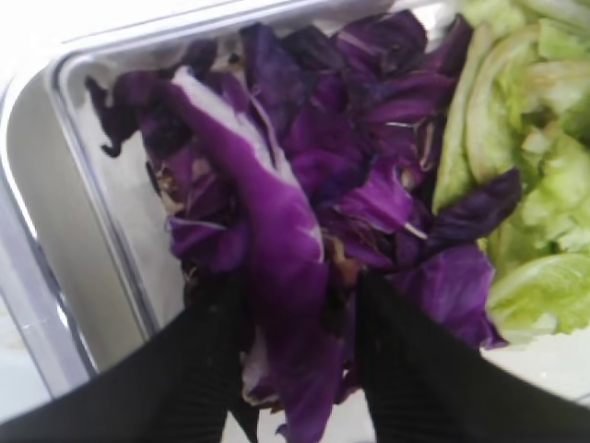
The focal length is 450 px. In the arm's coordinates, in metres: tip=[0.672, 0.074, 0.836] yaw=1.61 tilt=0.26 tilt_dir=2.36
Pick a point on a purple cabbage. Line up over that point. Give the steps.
Purple cabbage: pixel (277, 213)
Spot straight below the gripper: (299, 304)
Offset right in the image ≈ -0.007 m
Offset up in the image ≈ 0.026 m
Image right, in the arm's axes = (cos(yaw), sin(yaw)) = (cos(1.61), sin(1.61)) = (-0.039, 0.999)
Image up, in the arm's axes = (-sin(yaw), cos(yaw)) = (-0.999, -0.039)
Move = offset right × image right + offset up × image up = -0.007 × (-0.039, 0.999) + 0.026 × (-0.999, -0.039) = (-0.026, -0.008) m
New position = tip + move = (0.672, 0.074) + (-0.026, -0.008) = (0.646, 0.066) m
Distance to move = √((-0.026)² + (-0.008)²) = 0.027 m
Lined up before the move (within 0.02 m)? 0.027 ≥ 0.02, so no
